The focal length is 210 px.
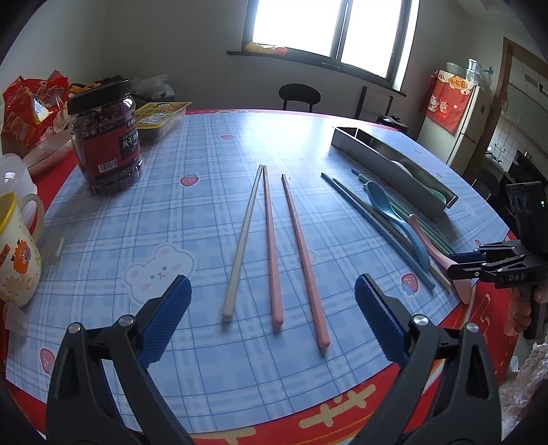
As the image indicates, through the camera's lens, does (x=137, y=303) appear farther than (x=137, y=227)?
No

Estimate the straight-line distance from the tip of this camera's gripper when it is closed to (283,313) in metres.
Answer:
0.04

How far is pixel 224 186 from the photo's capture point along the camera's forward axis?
258 millimetres

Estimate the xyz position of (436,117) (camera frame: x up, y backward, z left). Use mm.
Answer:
(941, -1337, -1502)

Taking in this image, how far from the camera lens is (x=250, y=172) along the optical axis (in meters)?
0.29

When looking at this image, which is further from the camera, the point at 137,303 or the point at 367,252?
the point at 367,252

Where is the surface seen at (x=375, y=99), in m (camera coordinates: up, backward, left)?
(0.995, -1.398, -0.842)

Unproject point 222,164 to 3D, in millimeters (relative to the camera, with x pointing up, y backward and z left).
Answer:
(80, -296, 76)

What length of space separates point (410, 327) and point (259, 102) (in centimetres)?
137.1

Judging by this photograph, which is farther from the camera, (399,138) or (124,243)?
(399,138)

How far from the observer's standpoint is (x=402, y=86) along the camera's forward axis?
135.2cm

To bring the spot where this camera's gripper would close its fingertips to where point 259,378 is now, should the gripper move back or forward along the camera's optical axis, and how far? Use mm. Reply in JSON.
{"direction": "back", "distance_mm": 20}

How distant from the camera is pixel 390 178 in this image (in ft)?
1.07

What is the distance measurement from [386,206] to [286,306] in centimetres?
19.8

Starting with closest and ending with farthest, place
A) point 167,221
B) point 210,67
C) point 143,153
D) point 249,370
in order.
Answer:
point 249,370 → point 167,221 → point 143,153 → point 210,67

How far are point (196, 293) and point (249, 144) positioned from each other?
285 millimetres

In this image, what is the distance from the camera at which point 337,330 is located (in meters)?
0.14

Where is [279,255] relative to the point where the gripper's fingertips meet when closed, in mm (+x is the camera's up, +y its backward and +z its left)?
(1, -62, -6)

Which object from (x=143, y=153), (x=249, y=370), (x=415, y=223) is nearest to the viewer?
(x=249, y=370)

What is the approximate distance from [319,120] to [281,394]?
2.068ft

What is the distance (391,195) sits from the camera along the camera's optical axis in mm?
310

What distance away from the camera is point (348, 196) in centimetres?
27.6

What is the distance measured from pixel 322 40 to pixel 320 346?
1.72m

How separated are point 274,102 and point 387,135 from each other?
2.782 feet

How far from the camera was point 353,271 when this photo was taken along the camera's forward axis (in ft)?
0.62

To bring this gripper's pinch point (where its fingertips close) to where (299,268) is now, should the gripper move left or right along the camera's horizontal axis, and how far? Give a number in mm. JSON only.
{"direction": "right", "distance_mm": 23}

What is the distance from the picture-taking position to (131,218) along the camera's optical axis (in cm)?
19.4
